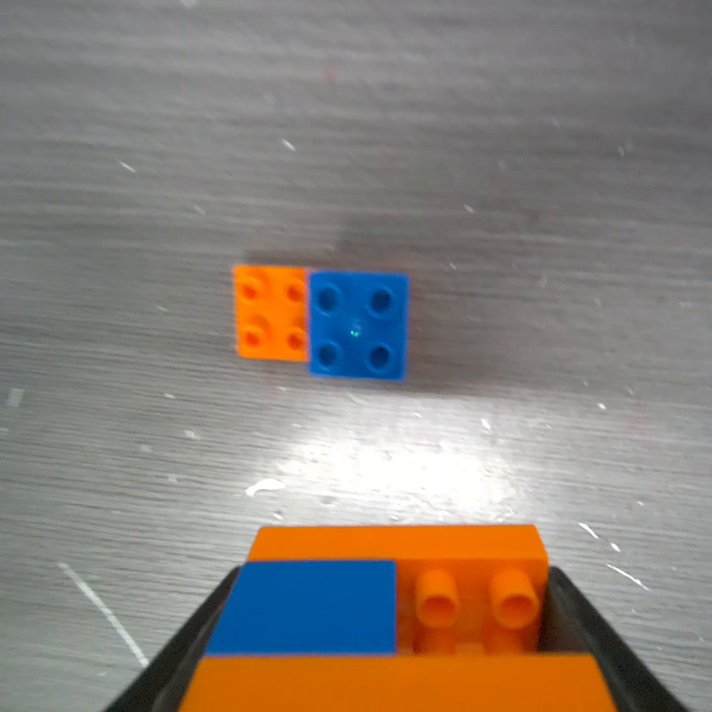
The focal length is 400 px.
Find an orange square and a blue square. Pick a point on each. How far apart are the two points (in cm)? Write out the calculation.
Orange square: at (271, 312), depth ≈ 14.1 cm
Blue square: at (360, 324), depth ≈ 12.2 cm
Gap in the image plane ≈ 3.4 cm
Depth gap = 14.1 - 12.2 = 1.9 cm
Distance = sqrt(gap in the image plane^2 + depth gap^2) = sqrt(3.4^2 + 1.9^2) = 3.9 cm
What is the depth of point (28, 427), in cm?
17.3
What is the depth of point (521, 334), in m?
0.149
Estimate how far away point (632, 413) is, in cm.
15.2
